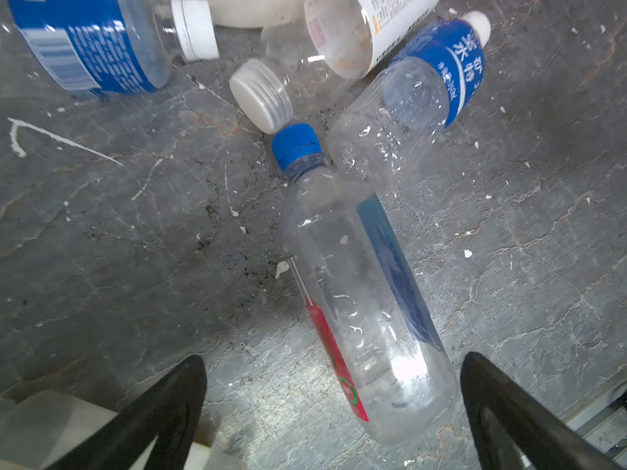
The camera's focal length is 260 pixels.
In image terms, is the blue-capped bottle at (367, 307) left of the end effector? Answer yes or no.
no
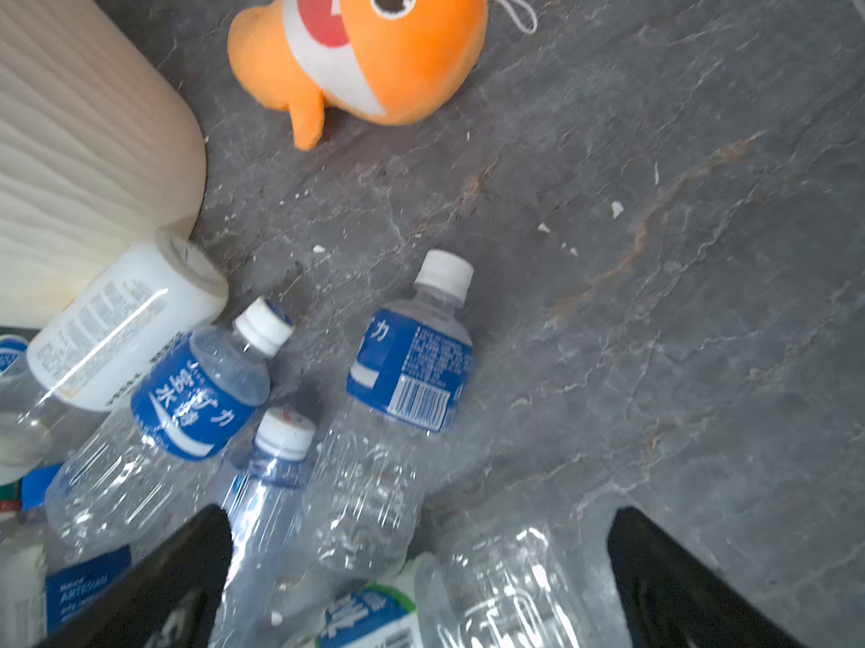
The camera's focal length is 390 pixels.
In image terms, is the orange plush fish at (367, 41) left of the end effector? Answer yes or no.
yes
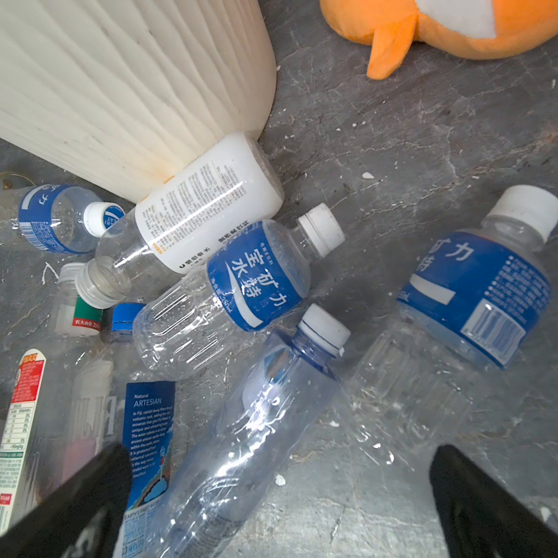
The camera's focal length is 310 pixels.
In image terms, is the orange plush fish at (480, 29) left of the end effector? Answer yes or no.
no
